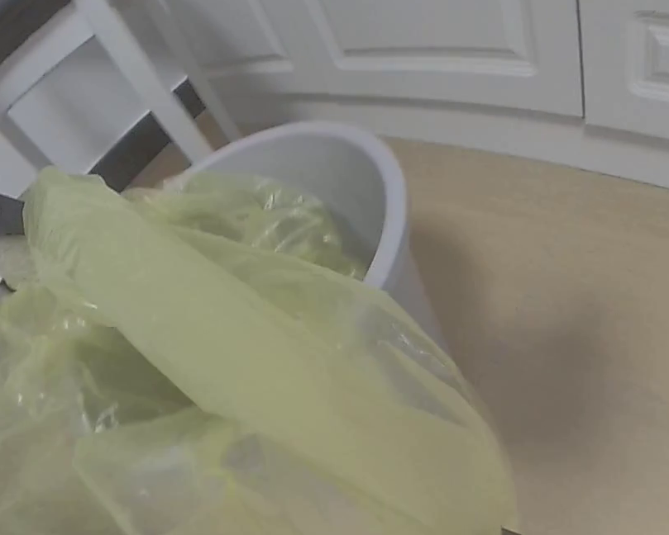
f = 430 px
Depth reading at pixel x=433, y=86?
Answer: 52.3 centimeters
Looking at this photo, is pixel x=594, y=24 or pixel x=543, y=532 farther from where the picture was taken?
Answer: pixel x=594, y=24
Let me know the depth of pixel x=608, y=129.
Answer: 39.6 centimeters
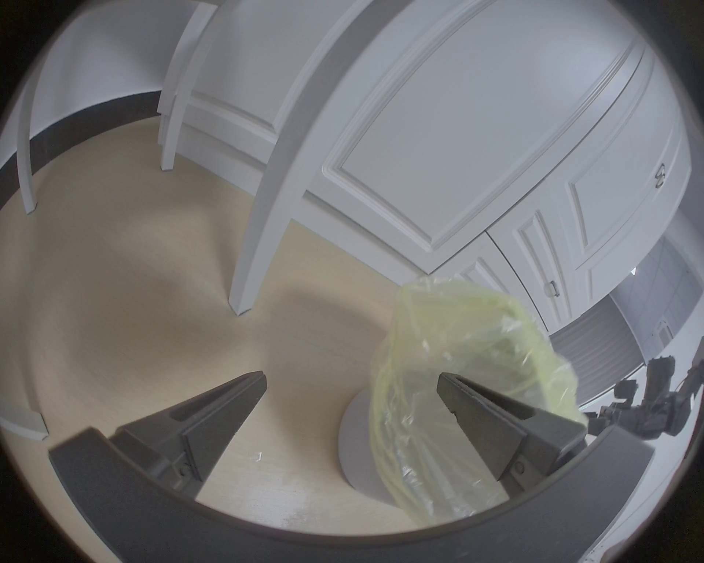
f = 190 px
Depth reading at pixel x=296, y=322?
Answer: 28.3 centimeters
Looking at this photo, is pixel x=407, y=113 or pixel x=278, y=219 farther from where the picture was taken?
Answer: pixel x=407, y=113
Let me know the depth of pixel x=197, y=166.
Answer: 32.2 centimeters
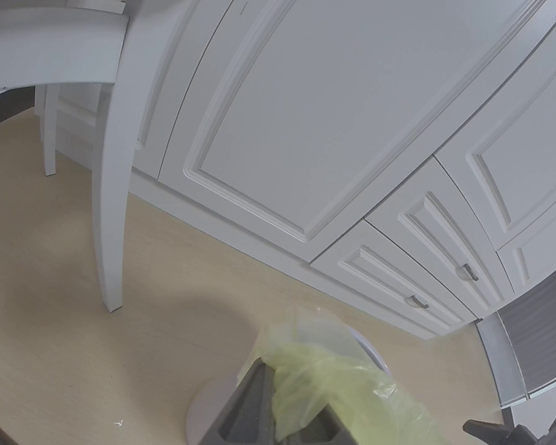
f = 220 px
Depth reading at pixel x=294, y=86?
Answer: 30.6 centimeters
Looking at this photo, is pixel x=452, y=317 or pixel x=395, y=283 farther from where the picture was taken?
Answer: pixel x=452, y=317
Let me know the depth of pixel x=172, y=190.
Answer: 44.9 centimeters
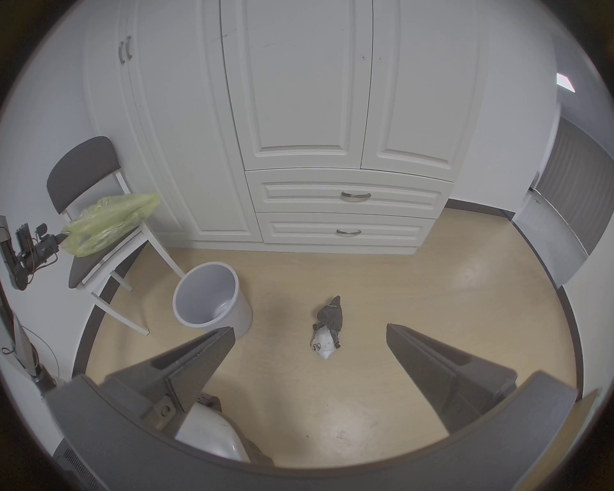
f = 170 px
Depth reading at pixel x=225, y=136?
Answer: 44.4 centimeters
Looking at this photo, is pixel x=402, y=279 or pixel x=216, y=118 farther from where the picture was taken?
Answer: pixel x=402, y=279
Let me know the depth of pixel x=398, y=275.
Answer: 73.9 centimeters
